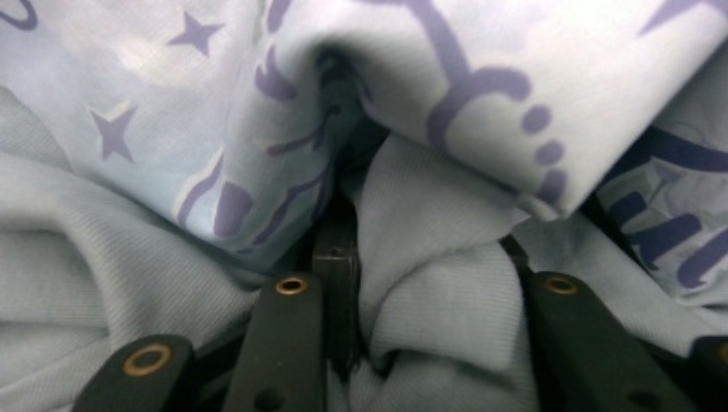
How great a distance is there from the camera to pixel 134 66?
0.310 feet

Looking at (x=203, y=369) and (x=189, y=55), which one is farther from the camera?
(x=189, y=55)

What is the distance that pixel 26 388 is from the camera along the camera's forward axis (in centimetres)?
8.3

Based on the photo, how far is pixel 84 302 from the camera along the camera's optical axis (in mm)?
87

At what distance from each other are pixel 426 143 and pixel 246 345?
0.147 feet

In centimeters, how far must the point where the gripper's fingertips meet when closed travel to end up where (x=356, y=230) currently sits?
2.8

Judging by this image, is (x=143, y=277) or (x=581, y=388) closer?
(x=581, y=388)

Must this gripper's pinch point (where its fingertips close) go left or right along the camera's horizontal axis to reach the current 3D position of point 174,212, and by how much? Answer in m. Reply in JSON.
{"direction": "left", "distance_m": 0.054}

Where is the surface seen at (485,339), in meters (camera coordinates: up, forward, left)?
(-0.024, 0.066, -0.022)

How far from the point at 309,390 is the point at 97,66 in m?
0.099

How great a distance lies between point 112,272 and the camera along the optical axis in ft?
0.254

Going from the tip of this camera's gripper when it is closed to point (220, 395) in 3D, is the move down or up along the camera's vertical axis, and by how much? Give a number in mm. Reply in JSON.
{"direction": "down", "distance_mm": 24}

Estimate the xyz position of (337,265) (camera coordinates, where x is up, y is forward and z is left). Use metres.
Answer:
(-0.012, 0.078, 0.006)

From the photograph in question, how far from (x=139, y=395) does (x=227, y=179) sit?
0.132ft

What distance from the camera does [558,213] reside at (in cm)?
6.4

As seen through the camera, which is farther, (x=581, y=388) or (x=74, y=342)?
(x=74, y=342)

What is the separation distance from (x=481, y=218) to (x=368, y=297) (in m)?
0.028

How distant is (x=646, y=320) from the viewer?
0.087 metres

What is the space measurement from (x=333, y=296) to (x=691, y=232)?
85mm

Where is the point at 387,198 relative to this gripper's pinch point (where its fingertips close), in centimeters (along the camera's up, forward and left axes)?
(0.9, -3.6, 0.5)

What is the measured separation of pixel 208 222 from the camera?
0.080 metres

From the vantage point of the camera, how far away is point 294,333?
0.061 meters

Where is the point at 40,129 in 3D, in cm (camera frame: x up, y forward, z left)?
(2.2, 10.7, 9.3)

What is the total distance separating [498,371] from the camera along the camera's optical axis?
0.066 metres
